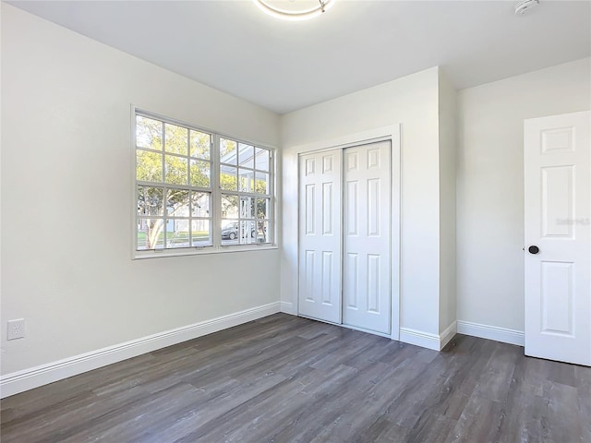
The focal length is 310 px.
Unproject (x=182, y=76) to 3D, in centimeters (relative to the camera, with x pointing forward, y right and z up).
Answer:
(306, -111, 143)

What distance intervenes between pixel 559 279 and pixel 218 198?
3262mm

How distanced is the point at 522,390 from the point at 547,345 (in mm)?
775

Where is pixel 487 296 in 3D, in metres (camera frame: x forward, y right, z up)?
(3.18, 1.96, -0.77)

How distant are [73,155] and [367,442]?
277cm

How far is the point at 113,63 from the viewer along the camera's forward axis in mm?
2594

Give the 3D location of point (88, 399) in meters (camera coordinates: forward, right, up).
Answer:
(2.04, -1.36, -1.17)

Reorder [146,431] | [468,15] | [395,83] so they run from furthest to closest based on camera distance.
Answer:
[395,83] > [468,15] > [146,431]

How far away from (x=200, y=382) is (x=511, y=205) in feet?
10.5

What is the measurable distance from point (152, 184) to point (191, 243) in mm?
701

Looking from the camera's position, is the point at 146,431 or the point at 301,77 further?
the point at 301,77

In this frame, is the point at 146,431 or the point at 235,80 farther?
the point at 235,80

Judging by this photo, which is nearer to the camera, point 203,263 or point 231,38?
point 231,38

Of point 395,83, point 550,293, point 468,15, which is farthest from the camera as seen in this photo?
point 395,83

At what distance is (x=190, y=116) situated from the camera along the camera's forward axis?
3.15 metres

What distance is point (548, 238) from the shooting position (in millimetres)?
2662

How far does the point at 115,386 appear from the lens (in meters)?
2.21

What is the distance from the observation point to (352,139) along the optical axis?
344 cm

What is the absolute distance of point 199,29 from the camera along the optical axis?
7.69ft

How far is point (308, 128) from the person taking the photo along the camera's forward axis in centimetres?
388

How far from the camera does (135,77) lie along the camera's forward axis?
8.96 feet

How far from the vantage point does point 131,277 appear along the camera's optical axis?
2688 mm

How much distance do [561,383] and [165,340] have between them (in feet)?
10.6
